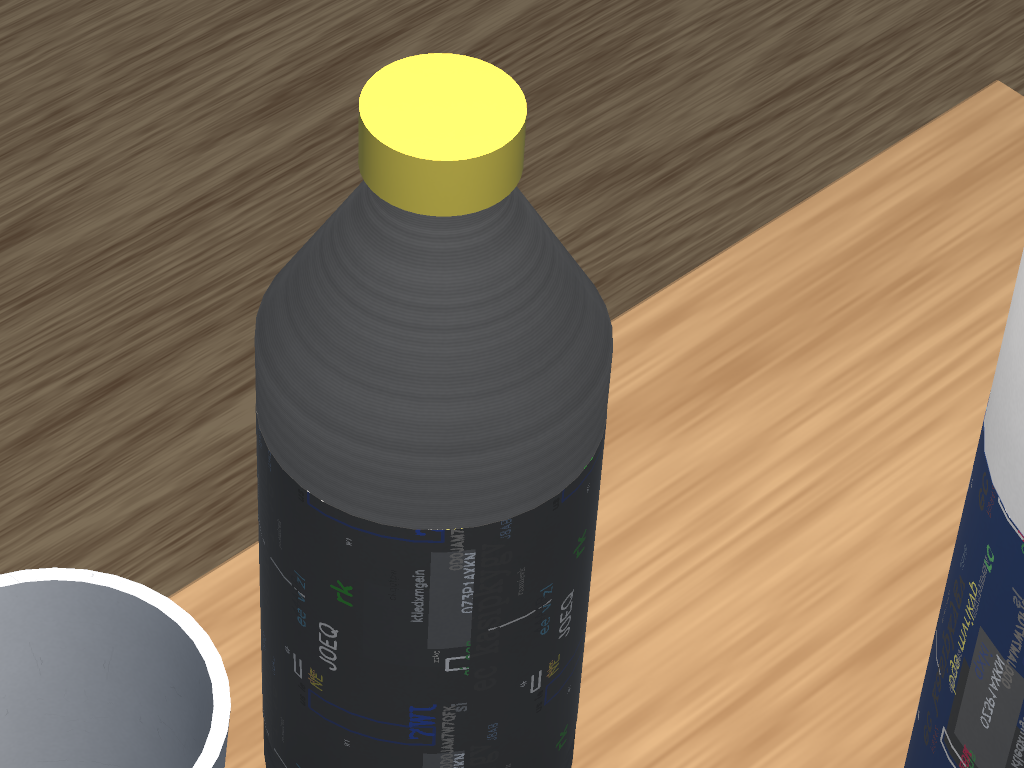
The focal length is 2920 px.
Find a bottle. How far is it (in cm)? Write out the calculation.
Location: (429, 449)
Edge pixels: (256, 410), (606, 410)
Span in the image = 606 - 256 = 350 px
Physical span ~ 6.7 cm
Distance from the camera = focal length * physical span / span in the image = 2920 * 6.7 / 350 = 55.9 cm
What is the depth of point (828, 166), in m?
1.923
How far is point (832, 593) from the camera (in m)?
0.689
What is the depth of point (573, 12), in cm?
202.7
